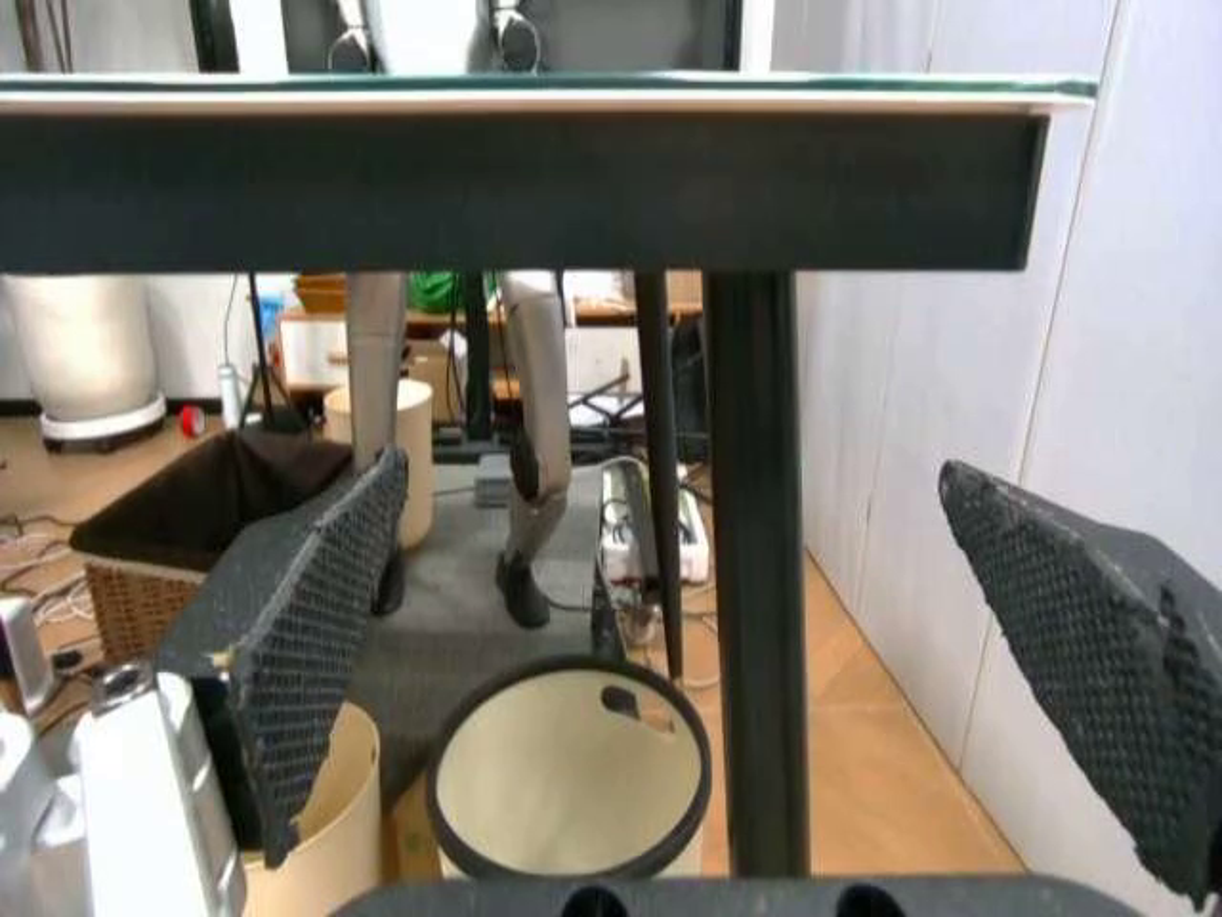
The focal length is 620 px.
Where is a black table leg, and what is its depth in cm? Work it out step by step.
Location: (762, 574)
Opposite edges: (719, 575), (801, 573)
Apparent size = √((801 − 719)² + (575 − 573)²) = 82 px
True size ≈ 4.3 cm
Depth = focal length × true size ÷ apparent size = 620 × 4.3 ÷ 82 = 32.5 cm
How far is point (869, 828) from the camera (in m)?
1.001
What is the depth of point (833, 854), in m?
0.961
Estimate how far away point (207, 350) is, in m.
2.657
